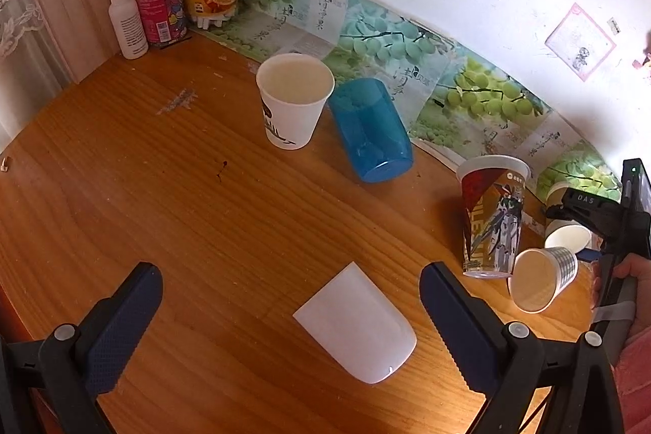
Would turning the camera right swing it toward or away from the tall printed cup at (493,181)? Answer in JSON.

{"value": "toward"}

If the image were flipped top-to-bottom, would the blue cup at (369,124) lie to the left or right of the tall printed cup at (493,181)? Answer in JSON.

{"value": "left"}

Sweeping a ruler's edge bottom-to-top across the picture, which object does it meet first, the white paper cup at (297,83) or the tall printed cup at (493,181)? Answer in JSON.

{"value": "the tall printed cup"}

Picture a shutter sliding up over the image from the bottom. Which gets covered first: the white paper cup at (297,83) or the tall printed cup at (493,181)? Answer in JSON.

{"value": "the tall printed cup"}

